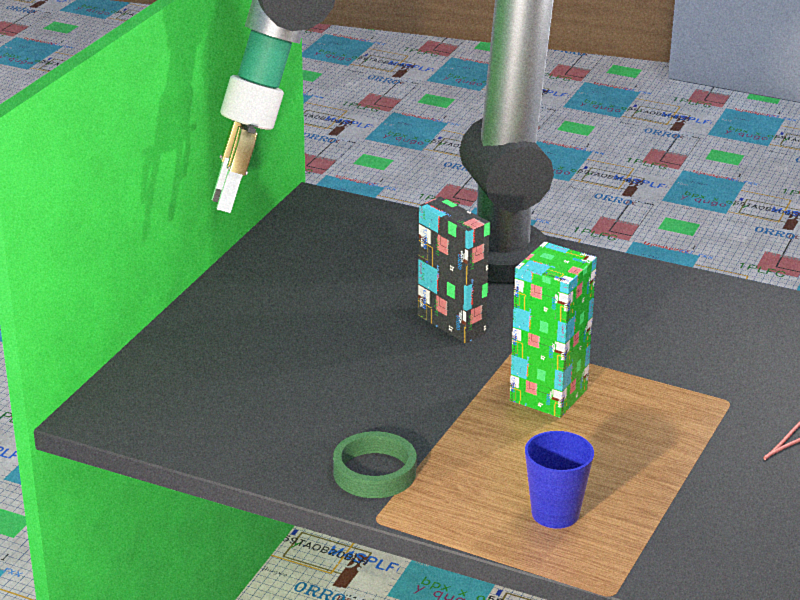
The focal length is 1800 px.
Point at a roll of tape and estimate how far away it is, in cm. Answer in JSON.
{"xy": [374, 483], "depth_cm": 199.2}
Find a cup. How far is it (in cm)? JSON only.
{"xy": [557, 476], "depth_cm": 190.9}
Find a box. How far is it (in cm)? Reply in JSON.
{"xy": [552, 328], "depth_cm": 208.1}
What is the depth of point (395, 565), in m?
2.838
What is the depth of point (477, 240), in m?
2.210
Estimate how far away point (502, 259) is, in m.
2.389
